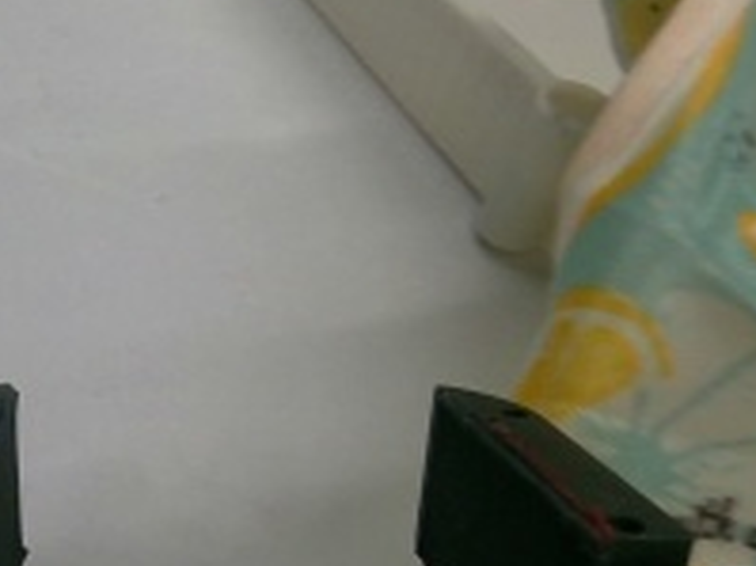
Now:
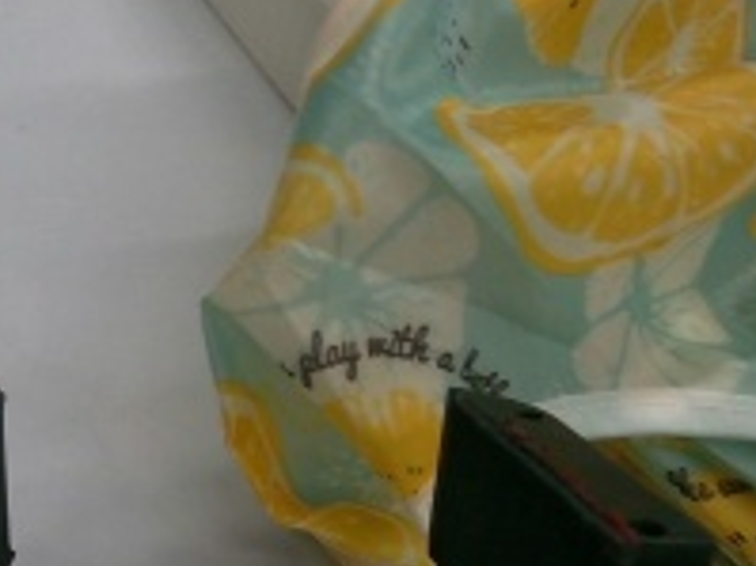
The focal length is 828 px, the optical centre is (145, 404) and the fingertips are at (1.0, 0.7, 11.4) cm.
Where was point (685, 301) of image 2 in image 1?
out of view
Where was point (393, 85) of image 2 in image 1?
[700, 214]
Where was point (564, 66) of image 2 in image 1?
out of view
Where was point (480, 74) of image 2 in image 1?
out of view
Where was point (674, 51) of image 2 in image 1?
out of view
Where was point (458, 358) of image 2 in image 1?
out of view
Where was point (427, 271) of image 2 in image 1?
[739, 436]
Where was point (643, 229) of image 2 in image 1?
out of view
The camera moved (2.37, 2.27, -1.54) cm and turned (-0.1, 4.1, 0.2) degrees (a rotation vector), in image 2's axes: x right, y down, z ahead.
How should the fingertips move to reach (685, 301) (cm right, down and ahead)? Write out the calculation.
Match in image 1: out of view, so can't triangulate
Depth ≈ 13.4 cm
Right of the camera = (x − centre x) × depth / focal length = (685 − 145) × 13.4 / 828 = 8.7 cm
Down from the camera = (y − centre y) × depth / focal length = (301 − 404) × 13.4 / 828 = -1.7 cm
Offset = (right, down, depth) − fingertips = (8.7, -1.7, 13.4) − (1.0, 0.7, 11.4) = (7.7, -2.4, 2.0) cm
If I closed now, would that point be between the fingertips? no
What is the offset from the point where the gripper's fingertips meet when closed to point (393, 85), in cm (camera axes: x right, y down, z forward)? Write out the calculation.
Match in image 1: (700, 214)
Lens distortion: small
Without the rotation = (700, 214) rotated by (0.1, -4.1, -0.2) degrees = (617, 219)
Disparity in x = 617 − 393 = 224 px
Pixels from centre = 617 − 145 = 472 px
Depth = (focal length × move right − pixels from centre × move ahead) / disparity = (828 × 2.37 − 472 × (-1.54)) / 224 = (1962.36 − (-726.88)) / 224 = 2689.24 / 224 = 12.0 cm
Right of the camera = (x − centre x) × depth / focal length = (393 − 145) × 12.0 / 828 = 3.6 cm
Down from the camera = (y − centre y) × depth / focal length = (85 − 404) × 12.0 / 828 = -4.6 cm
Offset = (right, down, depth) − fingertips = (3.6, -4.6, 12.0) − (1.0, 0.7, 11.4) = (2.6, -5.3, 0.6) cm
If I closed now, would that point be between the fingertips? no
